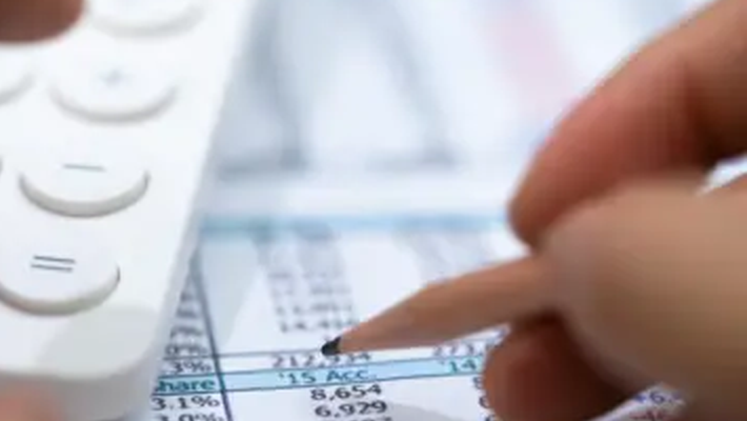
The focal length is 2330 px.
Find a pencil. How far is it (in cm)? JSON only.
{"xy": [453, 310], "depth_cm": 22.8}
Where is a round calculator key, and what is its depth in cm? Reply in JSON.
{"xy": [53, 276], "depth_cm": 24.7}
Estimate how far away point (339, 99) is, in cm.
31.6
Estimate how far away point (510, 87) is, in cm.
32.1
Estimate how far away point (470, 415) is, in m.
0.25
